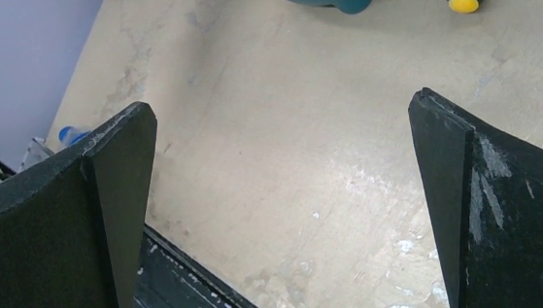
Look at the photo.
Measured from the camera, pixel (437, 288) is 0.284 m away.
Pixel (127, 235) has a depth from the camera of 0.118 m.
From where the picture was taken, pixel (234, 72) is about 0.468 m away.
The segment joining pixel (52, 182) and pixel (234, 72) has a length of 0.396 m.
The z-distance from the camera to pixel (31, 240) is 0.077 m.
